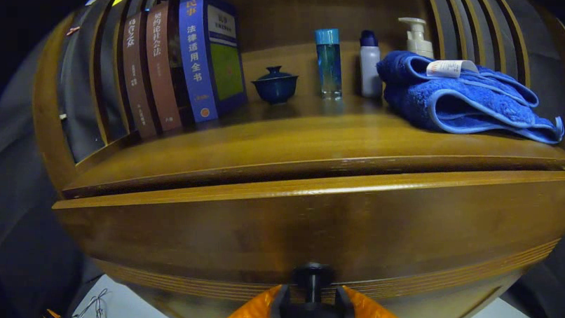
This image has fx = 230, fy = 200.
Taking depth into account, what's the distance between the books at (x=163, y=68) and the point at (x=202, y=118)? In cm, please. around 12.4 cm
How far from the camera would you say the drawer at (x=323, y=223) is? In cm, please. around 10.3 cm
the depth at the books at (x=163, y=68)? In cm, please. around 30.0 cm
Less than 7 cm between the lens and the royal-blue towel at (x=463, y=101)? no
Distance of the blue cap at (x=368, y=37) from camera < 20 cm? no
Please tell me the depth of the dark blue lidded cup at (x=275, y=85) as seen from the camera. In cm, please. around 36.9 cm
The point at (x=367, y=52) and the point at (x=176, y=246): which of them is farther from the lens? the point at (x=367, y=52)
